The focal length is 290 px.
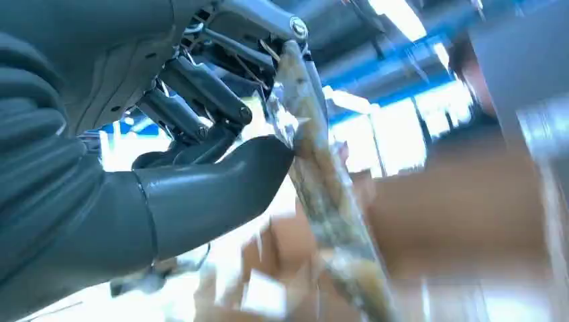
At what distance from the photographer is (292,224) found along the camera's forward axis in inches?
9.52

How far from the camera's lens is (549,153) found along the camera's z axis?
0.785 feet

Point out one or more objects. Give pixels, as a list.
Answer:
- card (323, 194)
